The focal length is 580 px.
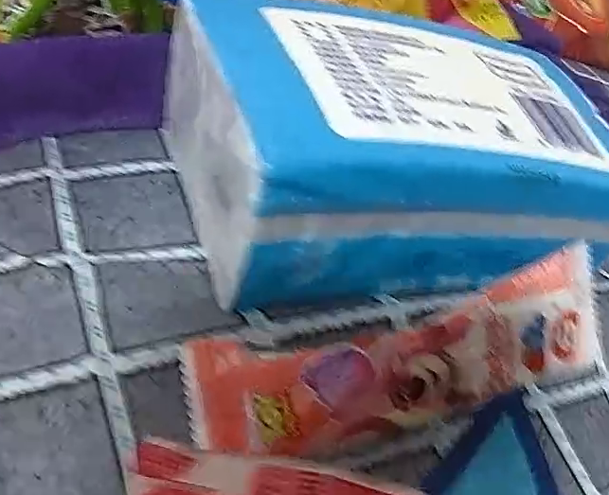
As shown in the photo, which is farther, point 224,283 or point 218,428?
point 224,283

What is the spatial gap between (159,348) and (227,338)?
0.02 m

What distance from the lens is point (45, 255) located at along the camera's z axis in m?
0.15

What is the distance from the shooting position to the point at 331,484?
0.374 feet

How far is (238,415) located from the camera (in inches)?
5.08

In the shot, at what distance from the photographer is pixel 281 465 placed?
0.12 m

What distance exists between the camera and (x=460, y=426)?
0.16 metres

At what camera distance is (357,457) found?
0.463 ft

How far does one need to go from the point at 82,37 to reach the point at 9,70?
26mm

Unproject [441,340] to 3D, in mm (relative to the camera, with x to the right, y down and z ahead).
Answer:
(34, 21, 138)

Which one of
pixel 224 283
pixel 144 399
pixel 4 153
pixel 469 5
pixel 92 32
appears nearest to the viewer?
pixel 144 399

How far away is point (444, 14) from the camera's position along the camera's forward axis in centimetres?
32.3

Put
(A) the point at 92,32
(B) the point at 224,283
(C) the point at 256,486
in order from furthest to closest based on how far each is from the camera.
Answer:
(A) the point at 92,32 > (B) the point at 224,283 > (C) the point at 256,486

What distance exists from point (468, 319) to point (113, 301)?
3.63 inches

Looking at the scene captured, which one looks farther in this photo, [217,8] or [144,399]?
[217,8]

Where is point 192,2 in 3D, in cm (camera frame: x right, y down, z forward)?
(-3.1, -7.7, 16.7)

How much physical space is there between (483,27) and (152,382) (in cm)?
30.1

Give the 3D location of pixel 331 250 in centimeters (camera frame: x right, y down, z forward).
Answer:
(0.7, 0.1, 15.1)

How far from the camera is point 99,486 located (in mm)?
115

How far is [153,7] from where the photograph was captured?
219 millimetres

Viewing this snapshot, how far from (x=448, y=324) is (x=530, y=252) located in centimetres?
6.6

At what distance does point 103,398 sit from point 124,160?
92 mm

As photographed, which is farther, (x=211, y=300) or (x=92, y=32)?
(x=92, y=32)
